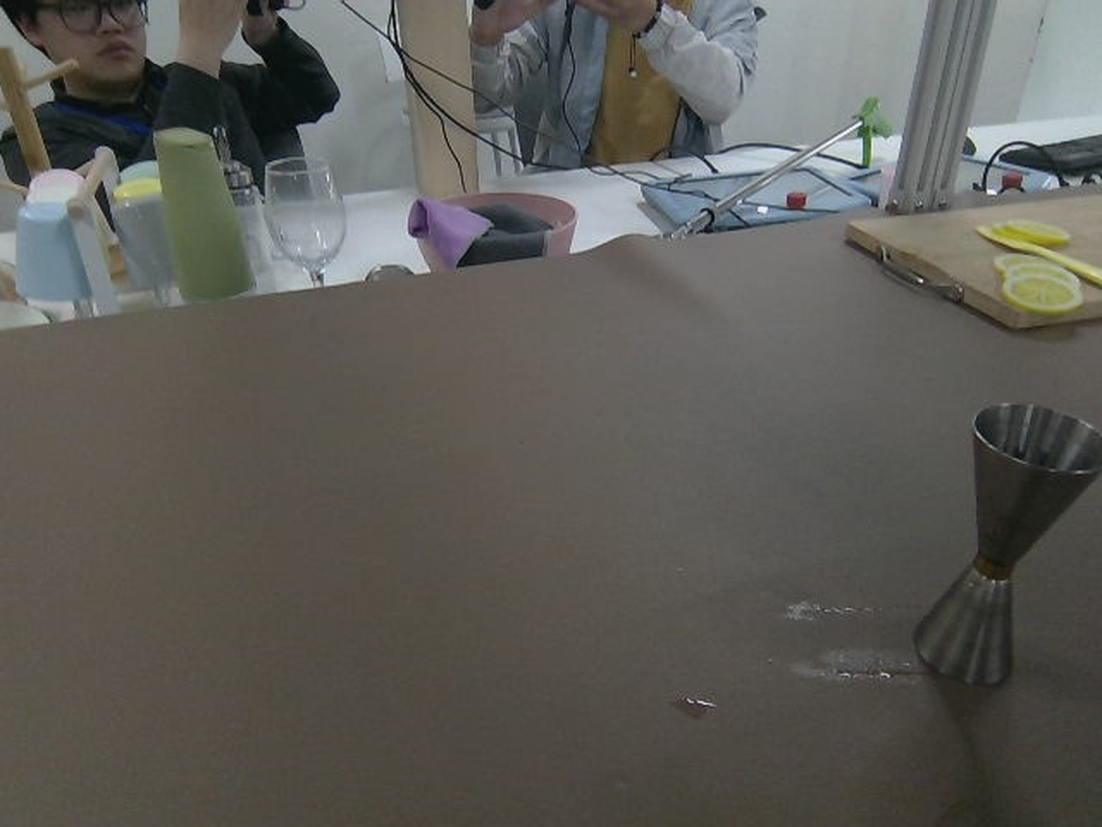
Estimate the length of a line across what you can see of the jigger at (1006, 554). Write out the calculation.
Physical size ~ 12.6 cm
Edges: (970, 683), (1048, 408)
Size in pixels = sqrt((1048 - 970)**2 + (683 - 408)**2) = 286 px
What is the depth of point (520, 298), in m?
0.706
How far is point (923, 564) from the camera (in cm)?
41.4
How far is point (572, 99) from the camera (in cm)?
161.7
